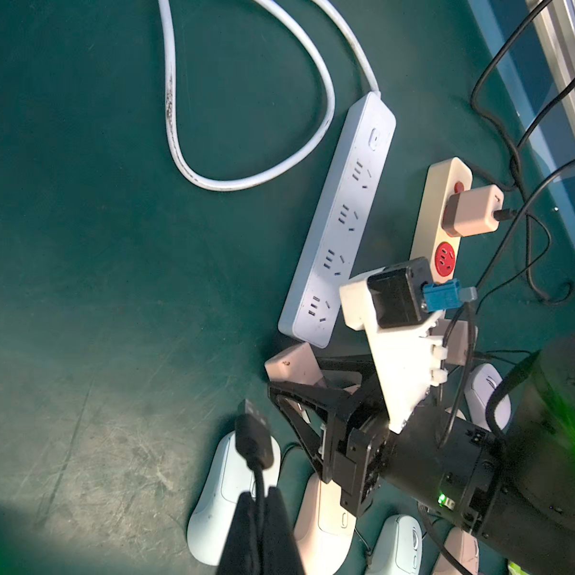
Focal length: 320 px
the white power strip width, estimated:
1.9 in
